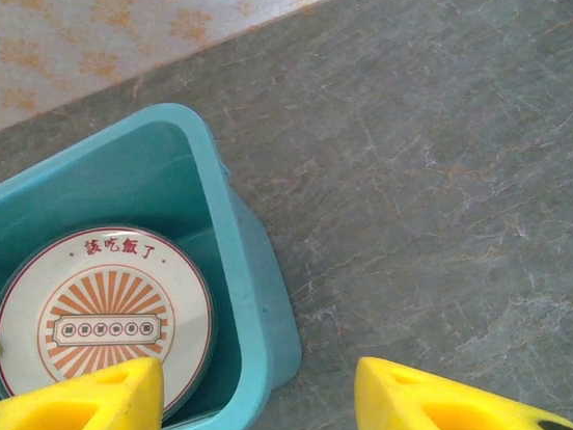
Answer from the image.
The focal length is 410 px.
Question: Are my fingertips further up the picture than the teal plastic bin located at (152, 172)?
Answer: No.

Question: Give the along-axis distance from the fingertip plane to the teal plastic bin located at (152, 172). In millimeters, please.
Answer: About 262mm.

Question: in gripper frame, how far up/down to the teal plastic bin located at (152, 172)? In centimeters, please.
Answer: It's 4cm down in the gripper's frame.

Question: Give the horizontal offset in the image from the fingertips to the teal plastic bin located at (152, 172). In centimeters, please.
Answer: I'd say 9cm left.

